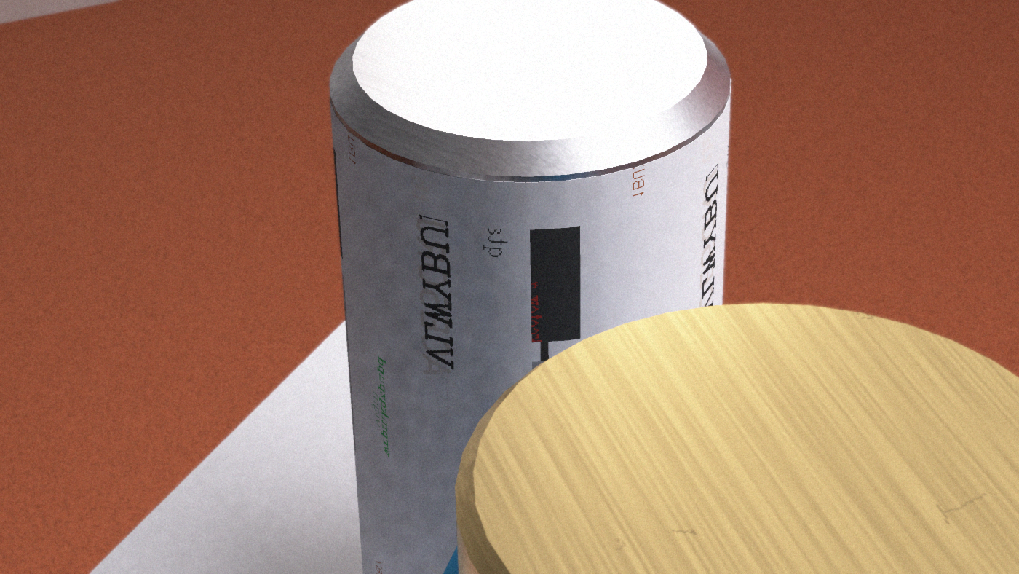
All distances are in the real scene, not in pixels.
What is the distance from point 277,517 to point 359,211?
0.386ft

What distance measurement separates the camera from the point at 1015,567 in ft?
0.726

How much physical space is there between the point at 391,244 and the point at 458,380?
2.5 cm

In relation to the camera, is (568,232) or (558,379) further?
(568,232)

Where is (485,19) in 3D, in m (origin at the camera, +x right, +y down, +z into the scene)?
(-0.004, -0.045, 0.376)

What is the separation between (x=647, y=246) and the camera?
35.2cm

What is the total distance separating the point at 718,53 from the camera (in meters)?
0.370

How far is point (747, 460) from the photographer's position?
0.776 feet

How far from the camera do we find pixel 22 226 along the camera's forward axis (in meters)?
3.042

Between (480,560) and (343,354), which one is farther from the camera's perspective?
(343,354)

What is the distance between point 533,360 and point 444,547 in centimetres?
4.5

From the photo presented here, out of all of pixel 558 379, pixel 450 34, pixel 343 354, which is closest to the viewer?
pixel 558 379

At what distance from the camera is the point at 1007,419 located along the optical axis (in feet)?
0.794

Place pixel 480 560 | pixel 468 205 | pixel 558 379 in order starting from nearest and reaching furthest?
1. pixel 480 560
2. pixel 558 379
3. pixel 468 205

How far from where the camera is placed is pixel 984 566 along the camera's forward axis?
0.221 meters

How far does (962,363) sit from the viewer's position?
0.823 ft

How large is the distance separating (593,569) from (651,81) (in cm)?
14.8

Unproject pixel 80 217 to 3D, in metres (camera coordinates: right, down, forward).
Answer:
(-0.589, -0.095, 3.059)

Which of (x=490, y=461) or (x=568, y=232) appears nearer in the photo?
(x=490, y=461)

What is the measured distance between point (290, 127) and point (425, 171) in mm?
2946

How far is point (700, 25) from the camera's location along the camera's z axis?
3521mm

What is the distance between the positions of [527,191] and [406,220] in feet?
0.072

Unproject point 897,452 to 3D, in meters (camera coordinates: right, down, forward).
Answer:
(0.041, 0.018, 0.237)
